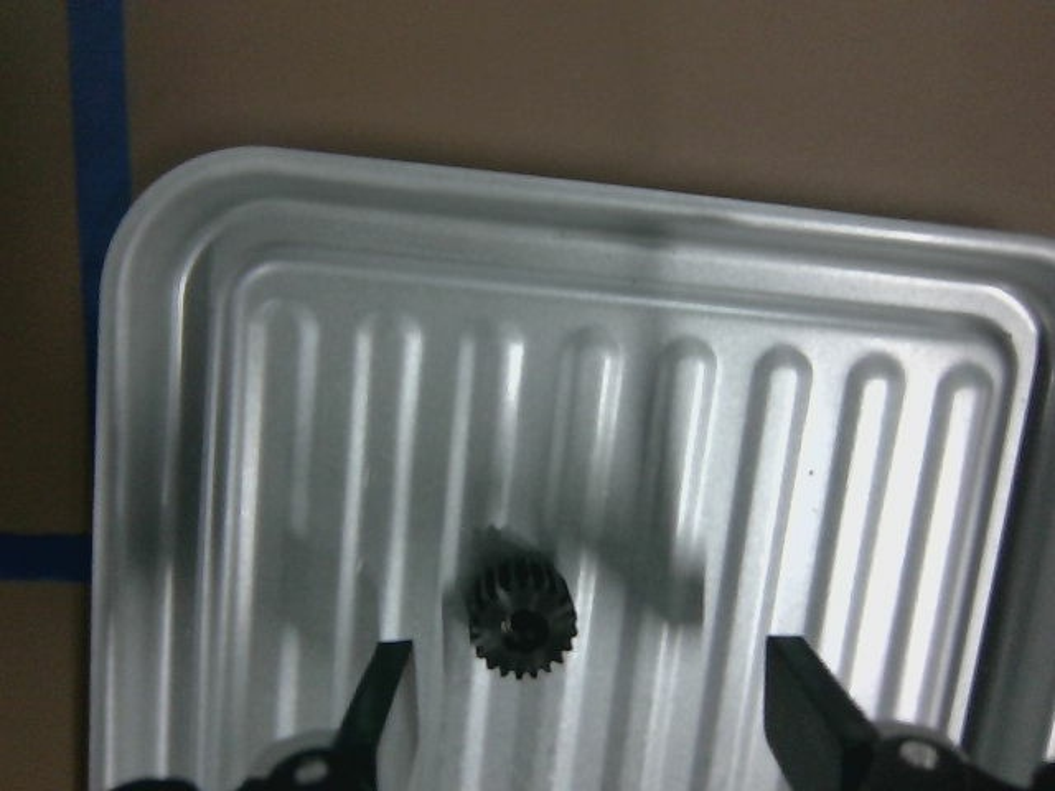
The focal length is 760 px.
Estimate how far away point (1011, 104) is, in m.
0.16
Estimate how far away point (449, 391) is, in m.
0.15
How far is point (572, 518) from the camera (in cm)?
15.8
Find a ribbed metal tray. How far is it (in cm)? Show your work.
Location: (248, 411)
Edge pixels: (97, 467), (1011, 494)
Size in the image = sqrt((1011 - 97)^2 + (494 - 467)^2) = 914 px
Actual size ≈ 18.8 cm
Depth = focal length * actual size / size in the image = 760 * 18.8 / 914 = 15.6 cm
